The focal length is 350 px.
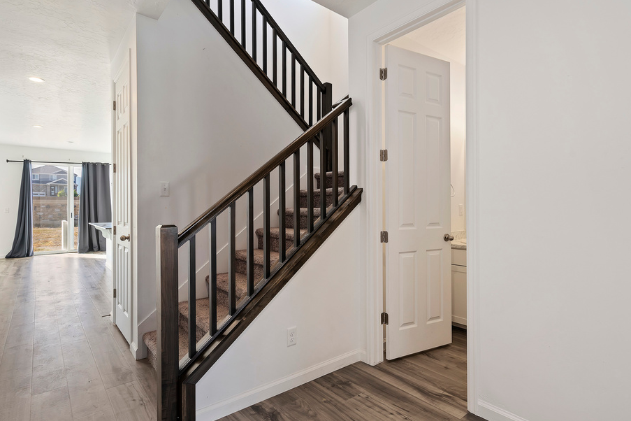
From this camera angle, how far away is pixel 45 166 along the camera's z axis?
7745mm

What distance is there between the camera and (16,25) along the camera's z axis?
101 inches

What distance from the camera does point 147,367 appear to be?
2.33m

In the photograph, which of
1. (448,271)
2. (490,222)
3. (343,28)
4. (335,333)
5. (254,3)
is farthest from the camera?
(343,28)

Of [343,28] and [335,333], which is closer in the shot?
[335,333]

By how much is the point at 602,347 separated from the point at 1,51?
15.1 ft

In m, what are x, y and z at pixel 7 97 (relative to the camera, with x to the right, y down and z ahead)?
(-3.77, -1.38, 4.20)

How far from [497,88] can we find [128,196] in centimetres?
252

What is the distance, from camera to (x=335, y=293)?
2314mm

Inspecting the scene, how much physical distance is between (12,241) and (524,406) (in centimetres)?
936

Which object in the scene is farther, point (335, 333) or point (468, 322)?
point (335, 333)

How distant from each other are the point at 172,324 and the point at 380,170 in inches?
62.7

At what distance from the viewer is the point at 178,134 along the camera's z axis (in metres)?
2.68

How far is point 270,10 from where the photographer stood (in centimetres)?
416

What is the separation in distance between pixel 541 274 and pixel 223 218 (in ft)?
7.46

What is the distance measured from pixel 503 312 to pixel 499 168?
0.70 metres

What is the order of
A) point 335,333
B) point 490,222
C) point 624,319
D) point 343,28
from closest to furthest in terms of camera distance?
point 624,319, point 490,222, point 335,333, point 343,28

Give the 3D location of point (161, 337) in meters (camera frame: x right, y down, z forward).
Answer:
(-0.72, 0.60, 1.62)

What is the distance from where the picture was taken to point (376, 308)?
2.40 m

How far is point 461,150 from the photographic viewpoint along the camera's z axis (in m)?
3.82

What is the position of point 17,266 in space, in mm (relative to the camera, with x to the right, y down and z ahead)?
(-5447, 1027, 6211)

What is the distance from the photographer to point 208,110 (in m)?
2.86

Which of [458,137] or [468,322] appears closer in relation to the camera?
[468,322]
